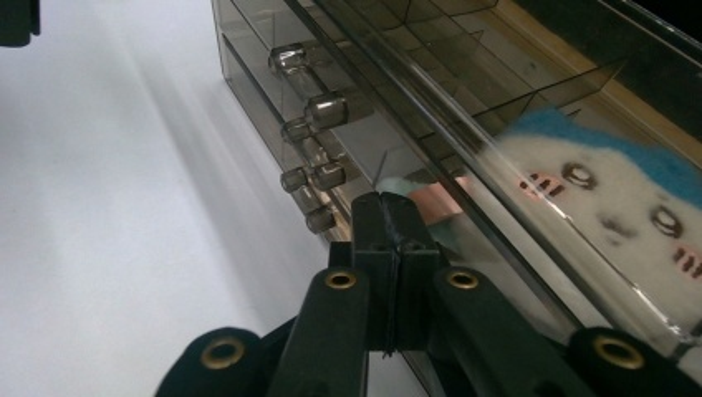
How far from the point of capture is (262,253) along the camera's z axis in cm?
17.4

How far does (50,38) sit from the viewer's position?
0.230 metres

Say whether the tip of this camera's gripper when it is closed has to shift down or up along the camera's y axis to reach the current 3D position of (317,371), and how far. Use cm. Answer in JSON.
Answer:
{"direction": "down", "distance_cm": 1.7}

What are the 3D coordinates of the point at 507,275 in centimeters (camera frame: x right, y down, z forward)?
(3.1, 1.5, 7.1)

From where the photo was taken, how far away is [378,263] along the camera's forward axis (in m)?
0.072

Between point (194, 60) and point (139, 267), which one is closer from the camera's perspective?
point (139, 267)

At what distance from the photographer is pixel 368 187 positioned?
115 millimetres

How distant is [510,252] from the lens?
6.9cm

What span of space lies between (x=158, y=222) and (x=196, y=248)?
0.079 ft

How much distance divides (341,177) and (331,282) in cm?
6.7

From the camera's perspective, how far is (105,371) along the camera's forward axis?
13.8cm

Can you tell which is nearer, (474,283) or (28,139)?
(474,283)

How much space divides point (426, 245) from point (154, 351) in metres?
0.129

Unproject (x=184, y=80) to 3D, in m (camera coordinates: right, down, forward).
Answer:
(-0.106, -0.076, 0.229)

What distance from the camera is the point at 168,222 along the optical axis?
175 mm

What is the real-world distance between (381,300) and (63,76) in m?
0.247

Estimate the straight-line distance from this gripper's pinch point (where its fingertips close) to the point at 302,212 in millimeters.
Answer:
84

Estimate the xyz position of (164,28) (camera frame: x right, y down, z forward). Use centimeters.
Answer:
(-13.2, -12.0, 25.3)

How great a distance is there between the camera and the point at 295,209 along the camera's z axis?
0.190 m

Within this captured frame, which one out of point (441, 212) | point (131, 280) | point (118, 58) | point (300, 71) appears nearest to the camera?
point (441, 212)

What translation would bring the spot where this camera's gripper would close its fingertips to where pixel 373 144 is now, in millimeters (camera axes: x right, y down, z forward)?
(-3, -21, -13)

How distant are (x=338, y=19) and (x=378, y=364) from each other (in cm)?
13.3

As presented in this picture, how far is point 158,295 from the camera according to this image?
15.6cm

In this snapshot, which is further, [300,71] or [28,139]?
[28,139]

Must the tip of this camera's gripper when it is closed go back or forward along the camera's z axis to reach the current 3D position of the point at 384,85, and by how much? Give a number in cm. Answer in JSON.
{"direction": "back", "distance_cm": 2.6}

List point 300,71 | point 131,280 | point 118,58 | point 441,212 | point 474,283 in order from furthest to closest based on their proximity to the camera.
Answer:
point 118,58
point 131,280
point 300,71
point 441,212
point 474,283

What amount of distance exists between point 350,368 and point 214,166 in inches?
6.72
